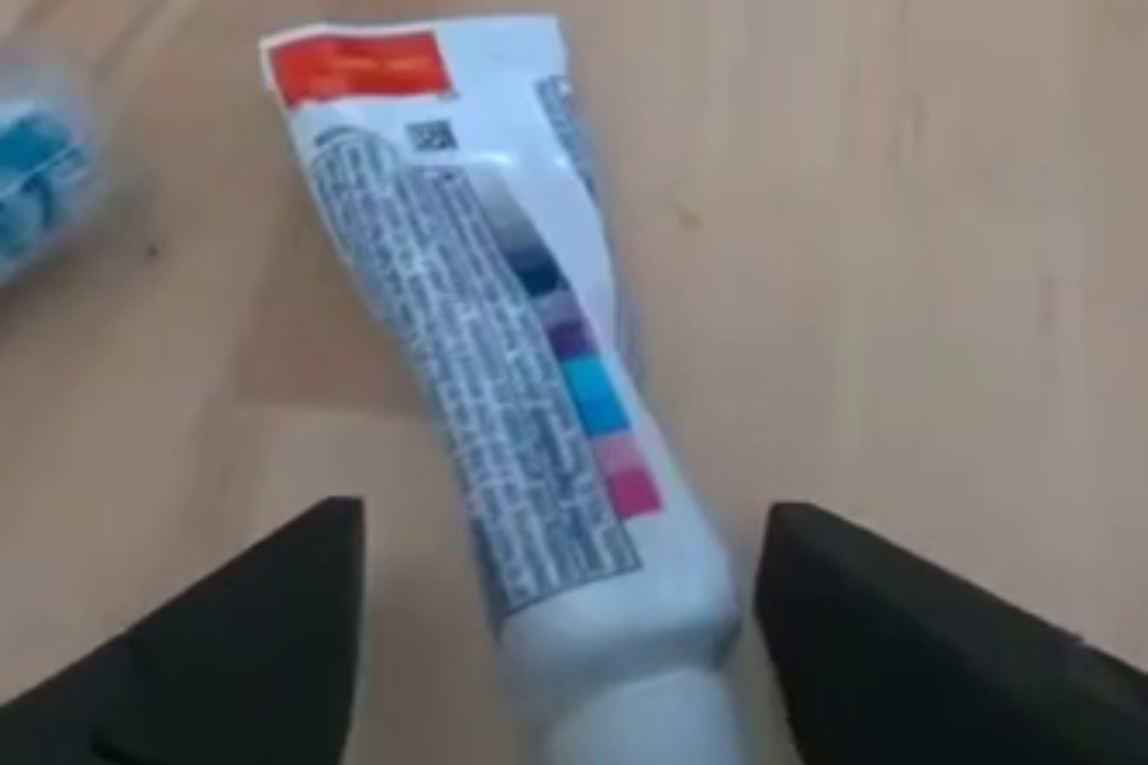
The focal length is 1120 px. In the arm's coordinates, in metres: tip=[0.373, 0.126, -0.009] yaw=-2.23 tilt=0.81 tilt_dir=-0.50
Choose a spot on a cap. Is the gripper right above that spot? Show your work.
Cap: pixel (649, 763)
Going straight down, the gripper lands at: (591, 537)
Offset right in the picture ≈ 0.005 m
Offset up in the picture ≈ -0.023 m
Picture right, in the arm's axes = (cos(yaw), sin(yaw)) = (cos(-2.23), sin(-2.23)) = (-0.612, -0.790)
Picture up, in the arm's axes = (-sin(yaw), cos(yaw)) = (0.790, -0.612)
Move = offset right * picture right + offset up * picture up = 0.005 * (-0.612, -0.790) + (-0.023) * (0.790, -0.612) = (-0.021, 0.010) m
New position = tip + move = (0.373, 0.126) + (-0.021, 0.010) = (0.352, 0.136) m
Length of the move = sqrt((-0.021)^2 + 0.010^2) = 0.023 m
Lined up (within 0.02 m)? 0.023 >= 0.02, so no
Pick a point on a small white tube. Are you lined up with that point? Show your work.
Small white tube: pixel (442, 153)
Going straight down, the gripper lands at: (591, 537)
Offset right in the picture ≈ -0.014 m
Offset up in the picture ≈ 0.041 m
Picture right, in the arm's axes = (cos(yaw), sin(yaw)) = (cos(-2.23), sin(-2.23)) = (-0.612, -0.790)
Picture up, in the arm's axes = (-sin(yaw), cos(yaw)) = (0.790, -0.612)
Move = offset right * picture right + offset up * picture up = -0.014 * (-0.612, -0.790) + 0.041 * (0.790, -0.612) = (0.041, -0.014) m
New position = tip + move = (0.373, 0.126) + (0.041, -0.014) = (0.414, 0.112) m
Length of the move = sqrt(0.041^2 + (-0.014)^2) = 0.043 m
Lined up (within 0.02 m)? 0.043 >= 0.02, so no
